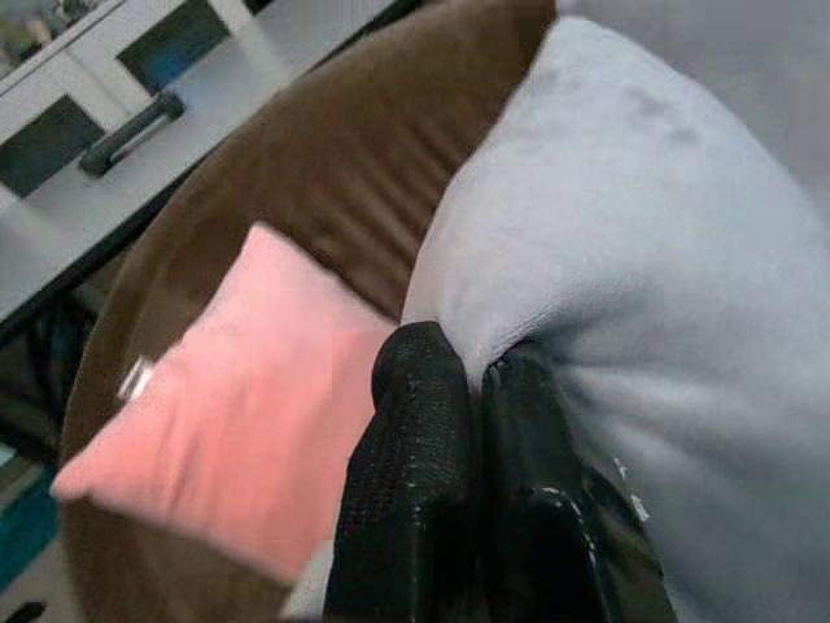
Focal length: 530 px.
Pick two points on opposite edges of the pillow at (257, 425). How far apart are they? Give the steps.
Actual size ≈ 24.5 cm
Edges: (175, 530), (357, 298)
Size in the image = √((357 − 175)² + (530 − 298)²) = 295 px
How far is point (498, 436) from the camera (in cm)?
6.7
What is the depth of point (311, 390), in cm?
42.4
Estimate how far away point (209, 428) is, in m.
0.392
